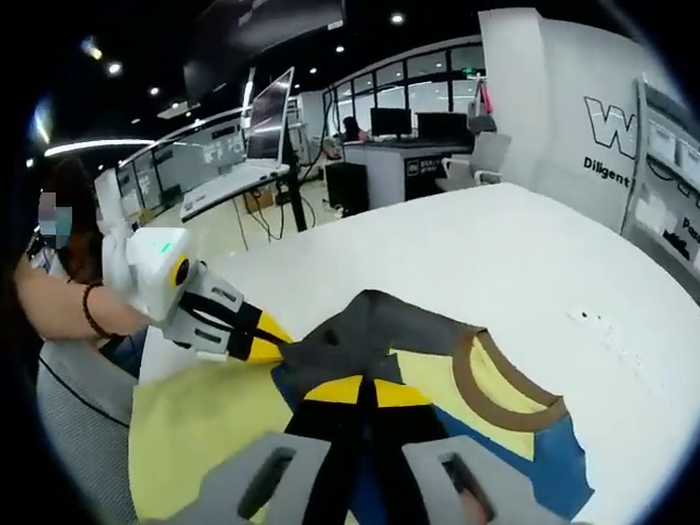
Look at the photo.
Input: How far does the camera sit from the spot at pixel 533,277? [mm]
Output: I'd estimate 293 mm.
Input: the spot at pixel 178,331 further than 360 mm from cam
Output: No
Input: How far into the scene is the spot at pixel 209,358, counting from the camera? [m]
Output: About 0.165 m.
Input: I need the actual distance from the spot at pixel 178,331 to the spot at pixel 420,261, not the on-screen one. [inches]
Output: 12.8 in
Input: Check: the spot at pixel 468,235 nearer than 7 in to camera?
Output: No
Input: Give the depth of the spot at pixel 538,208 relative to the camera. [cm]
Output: I'd estimate 54.1 cm.
